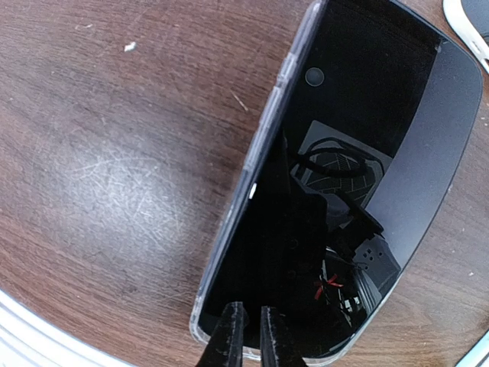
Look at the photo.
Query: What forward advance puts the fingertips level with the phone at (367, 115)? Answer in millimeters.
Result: Around 28mm to go.
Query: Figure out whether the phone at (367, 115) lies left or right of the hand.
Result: Looks like right.
